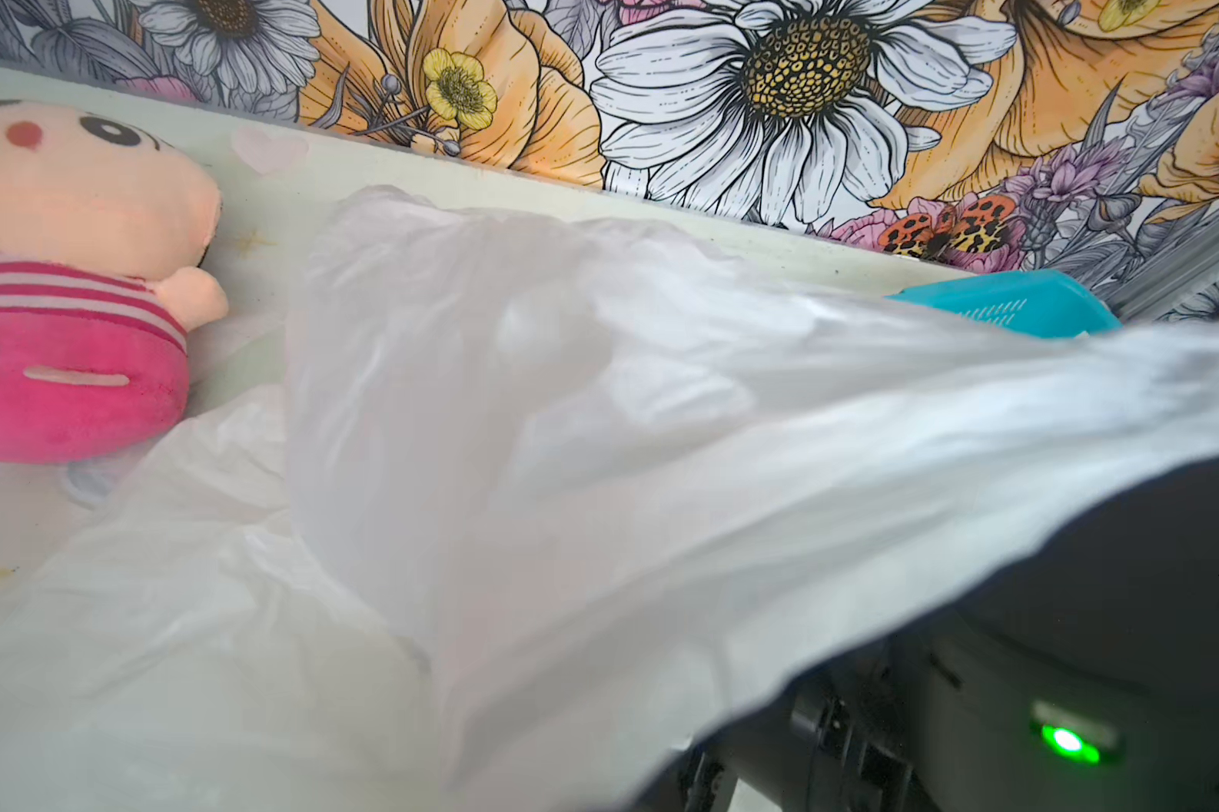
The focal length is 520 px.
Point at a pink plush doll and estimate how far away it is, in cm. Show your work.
Pixel: (74, 211)
Edges: (61, 107), (61, 461)
Size in the image = 461 - 107 = 354 px
Real size ≈ 16.5 cm
Distance from the camera = focal length · real size / size in the image = 520 · 16.5 / 354 = 24.2 cm
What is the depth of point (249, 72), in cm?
41.4
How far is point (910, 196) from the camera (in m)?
0.547
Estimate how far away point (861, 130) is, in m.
0.484
